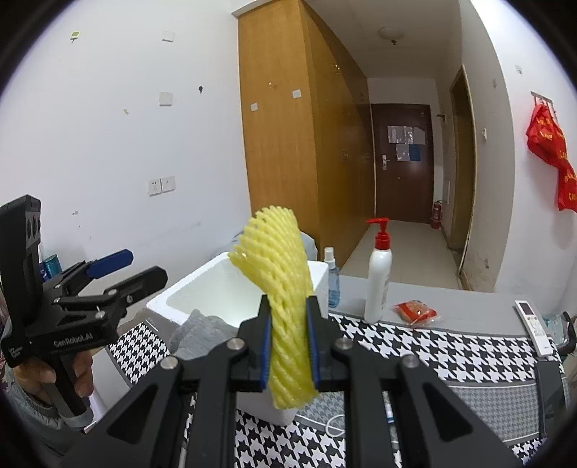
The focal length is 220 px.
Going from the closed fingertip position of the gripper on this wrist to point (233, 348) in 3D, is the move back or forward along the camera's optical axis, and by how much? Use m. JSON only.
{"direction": "back", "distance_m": 0.054}

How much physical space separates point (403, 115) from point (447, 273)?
8.617ft

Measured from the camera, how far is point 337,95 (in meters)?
1.631

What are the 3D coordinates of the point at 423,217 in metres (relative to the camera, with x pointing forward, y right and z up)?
(3.247, 2.284, 0.462)

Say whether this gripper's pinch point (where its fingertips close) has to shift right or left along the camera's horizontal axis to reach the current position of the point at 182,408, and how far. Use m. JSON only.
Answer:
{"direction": "left", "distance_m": 0.037}

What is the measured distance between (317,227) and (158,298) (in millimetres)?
1363

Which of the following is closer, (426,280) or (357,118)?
(426,280)

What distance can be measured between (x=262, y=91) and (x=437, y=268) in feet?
7.498

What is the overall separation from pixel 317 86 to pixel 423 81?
2.769 metres

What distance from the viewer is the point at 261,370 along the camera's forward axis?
6.7 centimetres

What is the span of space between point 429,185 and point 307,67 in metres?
2.899

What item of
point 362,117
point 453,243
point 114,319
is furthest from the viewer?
point 362,117

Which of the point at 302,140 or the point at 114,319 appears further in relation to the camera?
the point at 302,140

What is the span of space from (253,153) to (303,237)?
2.443 ft

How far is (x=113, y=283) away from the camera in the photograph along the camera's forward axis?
0.859 metres

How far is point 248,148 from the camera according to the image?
5.157 feet

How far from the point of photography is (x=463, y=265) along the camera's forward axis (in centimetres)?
162.1

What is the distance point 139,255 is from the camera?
3.258 feet

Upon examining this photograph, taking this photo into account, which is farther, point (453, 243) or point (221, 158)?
point (453, 243)

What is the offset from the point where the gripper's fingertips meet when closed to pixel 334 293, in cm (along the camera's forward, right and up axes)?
(32.5, 9.5, -6.7)

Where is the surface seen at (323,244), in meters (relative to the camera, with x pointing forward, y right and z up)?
(1.643, 0.260, 0.006)

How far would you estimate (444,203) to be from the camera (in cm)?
276.7

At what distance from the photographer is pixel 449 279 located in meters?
1.693

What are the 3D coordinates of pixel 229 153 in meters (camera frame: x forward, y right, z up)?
(1.463, -0.426, 0.660)

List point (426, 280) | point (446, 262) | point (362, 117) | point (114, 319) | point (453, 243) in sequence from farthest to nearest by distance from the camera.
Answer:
point (362, 117) → point (453, 243) → point (446, 262) → point (426, 280) → point (114, 319)

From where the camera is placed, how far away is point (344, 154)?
74.48 inches

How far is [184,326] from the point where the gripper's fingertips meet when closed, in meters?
0.113
